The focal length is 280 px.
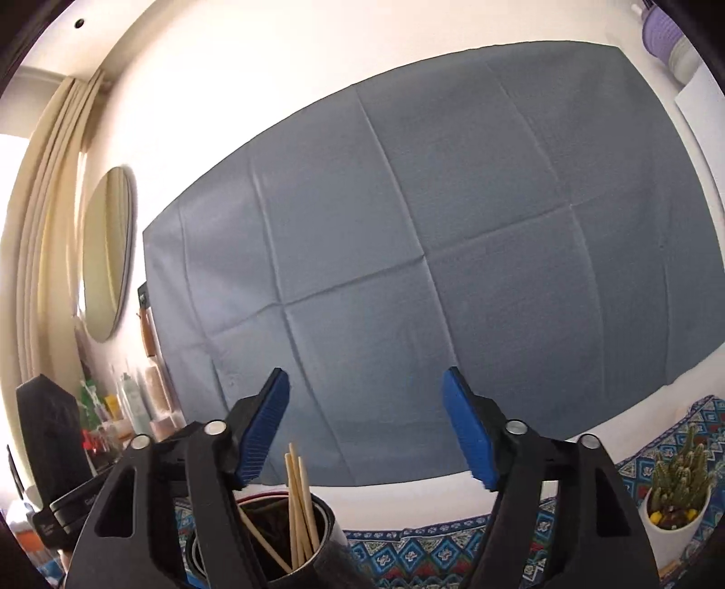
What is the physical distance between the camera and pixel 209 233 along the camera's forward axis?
43.7 centimetres

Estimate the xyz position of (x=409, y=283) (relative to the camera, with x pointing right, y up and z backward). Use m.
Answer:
(0.059, 0.022, -0.334)

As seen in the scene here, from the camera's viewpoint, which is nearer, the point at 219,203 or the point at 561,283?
the point at 561,283

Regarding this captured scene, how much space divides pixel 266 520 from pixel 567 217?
1.460 ft

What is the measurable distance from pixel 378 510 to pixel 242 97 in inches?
30.27

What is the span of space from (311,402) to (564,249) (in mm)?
402

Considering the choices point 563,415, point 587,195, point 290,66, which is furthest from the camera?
point 290,66

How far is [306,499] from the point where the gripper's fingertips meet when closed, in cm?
10.8

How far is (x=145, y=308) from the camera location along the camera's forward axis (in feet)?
1.705

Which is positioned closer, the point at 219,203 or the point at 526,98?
the point at 526,98

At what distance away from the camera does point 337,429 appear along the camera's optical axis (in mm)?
376

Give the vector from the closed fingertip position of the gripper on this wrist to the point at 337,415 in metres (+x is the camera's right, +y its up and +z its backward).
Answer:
(-0.034, -0.125, -0.244)

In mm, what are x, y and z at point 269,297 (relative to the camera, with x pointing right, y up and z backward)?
(-134, 6, -397)

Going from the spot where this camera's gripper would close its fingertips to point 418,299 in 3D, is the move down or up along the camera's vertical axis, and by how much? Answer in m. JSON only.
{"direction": "up", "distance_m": 0.039}

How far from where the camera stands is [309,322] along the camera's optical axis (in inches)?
14.85

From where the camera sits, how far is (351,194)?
1.161ft

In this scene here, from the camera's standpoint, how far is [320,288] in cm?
37.1

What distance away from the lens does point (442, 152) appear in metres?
0.315

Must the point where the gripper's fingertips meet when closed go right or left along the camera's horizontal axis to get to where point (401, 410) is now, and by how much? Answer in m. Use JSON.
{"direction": "right", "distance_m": 0.052}

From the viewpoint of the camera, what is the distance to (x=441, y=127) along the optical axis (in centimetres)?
31.1

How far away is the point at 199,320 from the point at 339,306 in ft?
0.935

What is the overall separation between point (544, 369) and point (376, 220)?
0.942ft

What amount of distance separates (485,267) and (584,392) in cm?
22.4

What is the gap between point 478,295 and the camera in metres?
0.310

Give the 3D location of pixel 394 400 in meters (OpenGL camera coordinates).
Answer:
(0.043, -0.129, -0.347)

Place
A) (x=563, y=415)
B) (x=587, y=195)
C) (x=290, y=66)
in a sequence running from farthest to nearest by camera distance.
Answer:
(x=290, y=66) → (x=563, y=415) → (x=587, y=195)

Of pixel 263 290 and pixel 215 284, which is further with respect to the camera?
pixel 215 284
